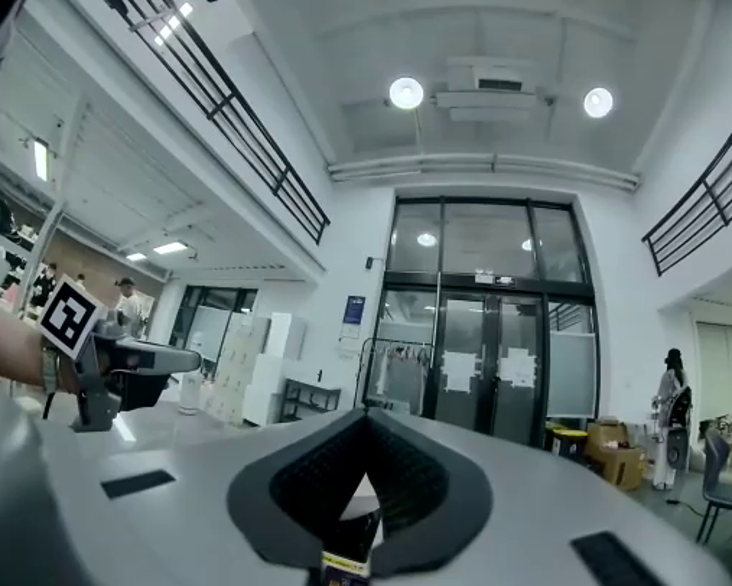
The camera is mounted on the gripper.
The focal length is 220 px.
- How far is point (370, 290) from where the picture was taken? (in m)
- Approximately 3.13m.
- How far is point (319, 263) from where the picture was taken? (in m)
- Approximately 3.39m.
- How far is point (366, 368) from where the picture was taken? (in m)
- Approximately 2.86m.
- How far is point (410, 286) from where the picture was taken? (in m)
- Approximately 3.23m.
